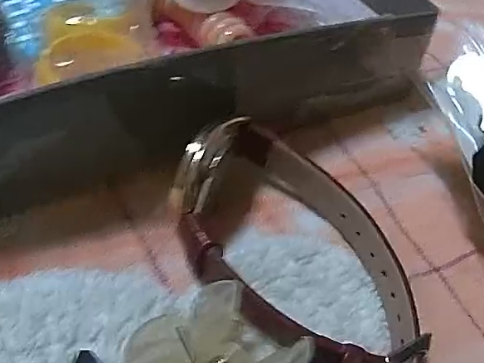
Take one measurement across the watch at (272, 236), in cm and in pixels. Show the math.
Real size ≈ 7.9 cm
Edge pixels: (180, 167), (426, 351)
Size in pixels = sqrt((426 - 180)^2 + (351 - 167)^2) = 307 px
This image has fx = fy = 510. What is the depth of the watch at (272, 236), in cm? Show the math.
Distance = focal length * real size / size in pixels = 510 * 7.9 / 307 = 13.1 cm
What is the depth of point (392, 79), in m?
0.17
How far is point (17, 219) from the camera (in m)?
0.14
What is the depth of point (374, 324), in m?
0.13
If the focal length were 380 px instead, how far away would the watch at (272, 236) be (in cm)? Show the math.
Distance = focal length * real size / size in pixels = 380 * 7.9 / 307 = 9.8 cm
